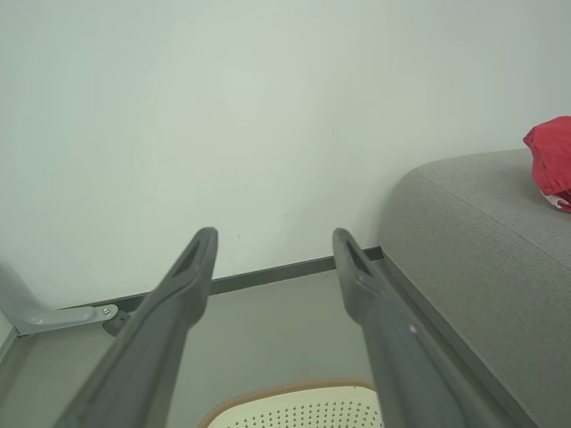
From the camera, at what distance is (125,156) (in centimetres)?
55.0

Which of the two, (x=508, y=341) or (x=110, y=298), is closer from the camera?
(x=508, y=341)

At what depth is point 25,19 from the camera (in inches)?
15.95

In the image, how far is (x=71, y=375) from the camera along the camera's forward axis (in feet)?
1.902

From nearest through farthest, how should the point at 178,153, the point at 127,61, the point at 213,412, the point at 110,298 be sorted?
the point at 213,412 → the point at 127,61 → the point at 178,153 → the point at 110,298

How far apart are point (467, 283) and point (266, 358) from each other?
439 millimetres

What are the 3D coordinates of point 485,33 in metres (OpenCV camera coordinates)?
(0.438, -0.395, 0.634)

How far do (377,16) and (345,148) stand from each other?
260 millimetres

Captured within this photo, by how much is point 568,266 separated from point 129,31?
0.749m

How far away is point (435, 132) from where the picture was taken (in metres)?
0.734

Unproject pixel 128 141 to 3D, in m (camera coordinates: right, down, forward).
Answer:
(-0.297, -0.139, 0.539)

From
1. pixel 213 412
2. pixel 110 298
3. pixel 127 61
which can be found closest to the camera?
pixel 213 412

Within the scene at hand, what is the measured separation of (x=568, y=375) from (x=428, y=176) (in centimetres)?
41.1

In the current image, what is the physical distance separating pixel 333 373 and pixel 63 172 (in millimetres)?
687

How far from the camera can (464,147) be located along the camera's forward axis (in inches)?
30.96

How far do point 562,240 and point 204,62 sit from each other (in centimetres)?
64.0

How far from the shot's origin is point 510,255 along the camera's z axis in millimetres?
455

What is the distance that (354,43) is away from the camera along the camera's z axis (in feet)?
1.871

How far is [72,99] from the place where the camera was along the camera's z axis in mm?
477

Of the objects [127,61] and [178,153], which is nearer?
[127,61]

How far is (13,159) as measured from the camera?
1.612ft

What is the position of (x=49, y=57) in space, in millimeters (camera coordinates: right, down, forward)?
(-379, -252, 439)
